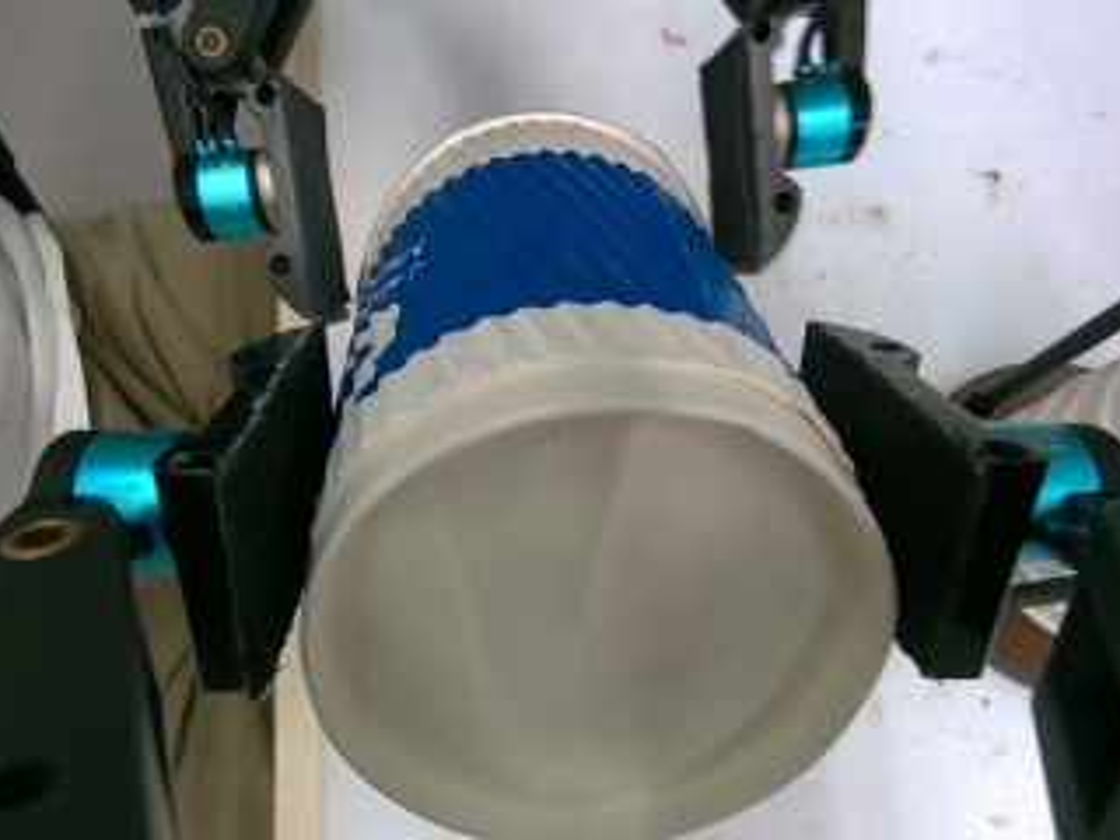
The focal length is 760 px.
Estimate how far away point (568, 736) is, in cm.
8.6
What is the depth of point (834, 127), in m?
0.127
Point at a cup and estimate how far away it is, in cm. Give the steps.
Position in the image: (586, 526)
Edge pixels: (333, 449), (877, 527)
Apparent size = sqrt((877 - 333)^2 + (527 - 449)^2) = 550 px
True size: about 5.3 cm
Distance from the camera = focal length * true size / apparent size = 760 * 5.3 / 550 = 7.3 cm
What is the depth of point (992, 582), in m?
0.075
